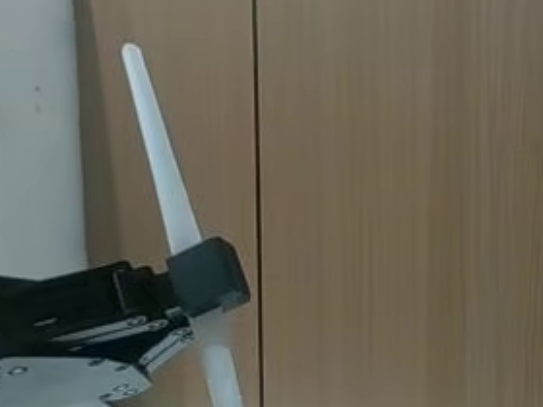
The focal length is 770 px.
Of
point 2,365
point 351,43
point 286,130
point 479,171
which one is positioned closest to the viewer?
point 2,365

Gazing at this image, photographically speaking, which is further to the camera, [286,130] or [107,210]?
[107,210]

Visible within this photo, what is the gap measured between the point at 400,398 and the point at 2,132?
0.556 m

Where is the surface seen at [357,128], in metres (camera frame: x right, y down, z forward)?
(0.058, -0.051, 0.544)

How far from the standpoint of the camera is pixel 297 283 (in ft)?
2.001

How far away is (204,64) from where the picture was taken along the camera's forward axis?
0.687 meters

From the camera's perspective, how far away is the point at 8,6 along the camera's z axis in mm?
849

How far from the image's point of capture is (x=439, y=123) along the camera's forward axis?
1.596 feet

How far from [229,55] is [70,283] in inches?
18.56

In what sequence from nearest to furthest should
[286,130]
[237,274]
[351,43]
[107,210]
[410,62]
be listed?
[237,274] → [410,62] → [351,43] → [286,130] → [107,210]

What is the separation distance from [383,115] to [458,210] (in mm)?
87

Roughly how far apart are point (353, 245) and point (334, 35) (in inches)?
5.81

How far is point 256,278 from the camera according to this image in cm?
65.2

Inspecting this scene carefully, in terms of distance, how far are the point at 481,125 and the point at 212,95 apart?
0.282m

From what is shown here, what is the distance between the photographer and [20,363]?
202 mm

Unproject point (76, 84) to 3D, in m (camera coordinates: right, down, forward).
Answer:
(-0.232, -0.141, 0.906)

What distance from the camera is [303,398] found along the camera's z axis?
2.015 ft

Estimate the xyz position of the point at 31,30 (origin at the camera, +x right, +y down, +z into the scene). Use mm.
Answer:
(-273, -198, 868)

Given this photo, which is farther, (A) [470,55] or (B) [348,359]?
(B) [348,359]

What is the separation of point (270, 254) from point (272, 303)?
0.041 metres

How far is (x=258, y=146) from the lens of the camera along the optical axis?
637 millimetres

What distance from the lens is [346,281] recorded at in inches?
22.20

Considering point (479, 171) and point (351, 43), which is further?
point (351, 43)
